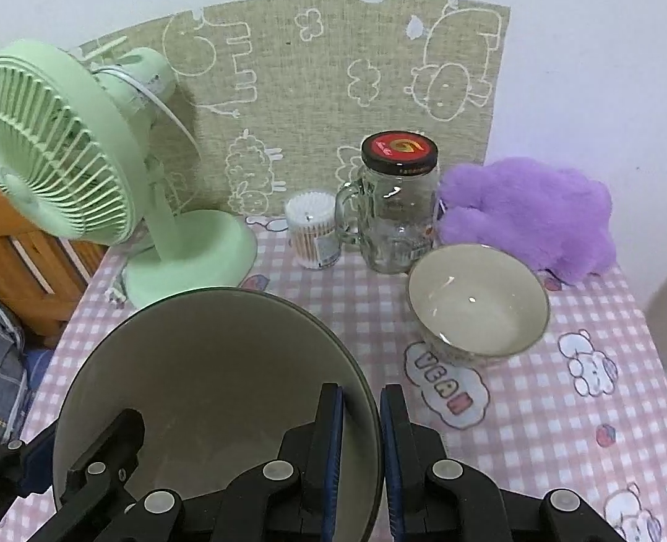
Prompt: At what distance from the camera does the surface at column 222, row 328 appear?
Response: 151mm

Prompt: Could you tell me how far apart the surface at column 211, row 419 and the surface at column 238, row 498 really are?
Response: 100mm

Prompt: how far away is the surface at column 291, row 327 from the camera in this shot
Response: 137mm

